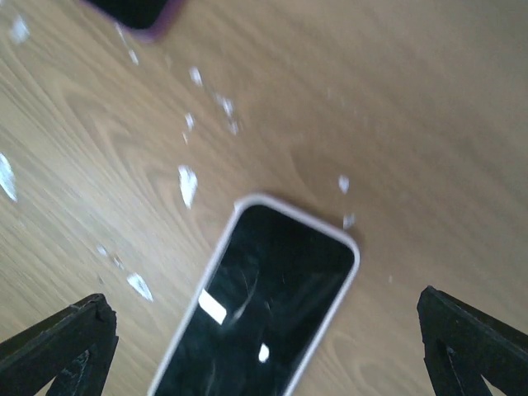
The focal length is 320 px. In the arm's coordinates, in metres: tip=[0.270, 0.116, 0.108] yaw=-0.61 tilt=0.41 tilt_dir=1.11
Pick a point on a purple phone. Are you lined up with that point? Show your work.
Purple phone: at (147, 18)
Going straight down, the gripper lands at: (276, 250)
Offset right in the image ≈ -0.071 m
Offset up in the image ≈ 0.129 m
Image right, in the arm's axes = (cos(yaw), sin(yaw)) = (cos(-0.61), sin(-0.61)) = (0.820, -0.573)
Image up, in the arm's axes = (-sin(yaw), cos(yaw)) = (0.573, 0.820)
Move = offset right × image right + offset up × image up = -0.071 × (0.820, -0.573) + 0.129 × (0.573, 0.820) = (0.016, 0.146) m
Goal = tip + move = (0.270, 0.116) + (0.016, 0.146) = (0.286, 0.262) m
Distance to move = √(0.016² + 0.146²) = 0.147 m
Lined up (within 0.02 m)? 0.147 ≥ 0.02, so no
